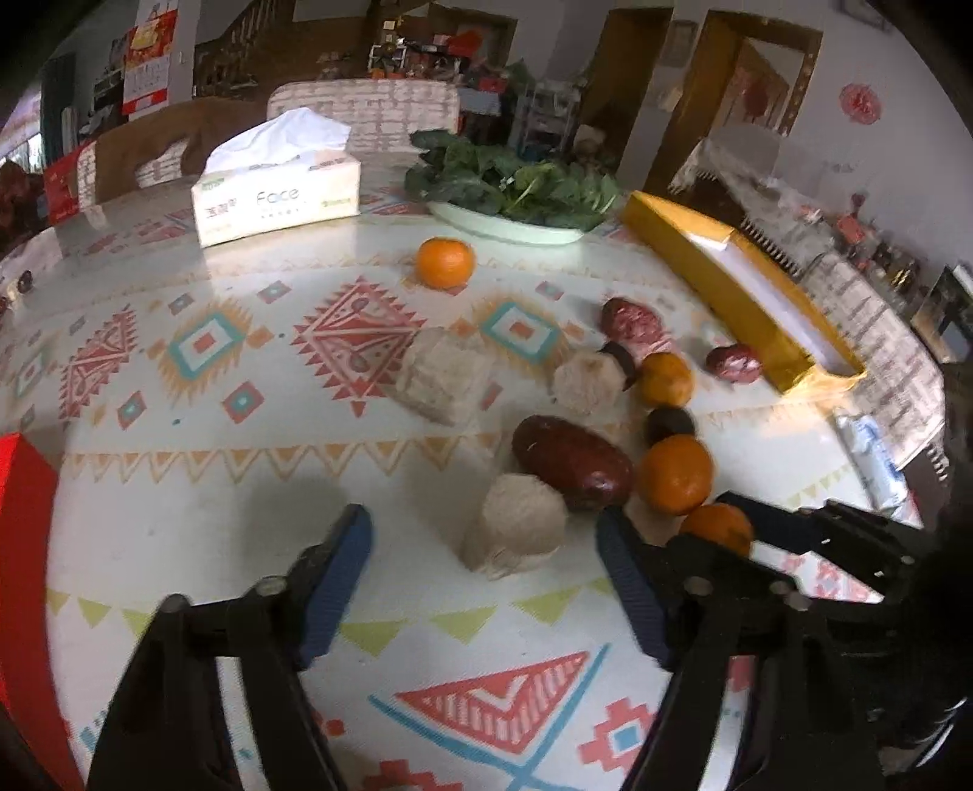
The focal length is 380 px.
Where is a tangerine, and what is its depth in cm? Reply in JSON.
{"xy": [444, 262], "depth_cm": 20.1}
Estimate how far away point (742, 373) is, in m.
0.21
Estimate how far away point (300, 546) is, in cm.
11.3
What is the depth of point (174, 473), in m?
0.11
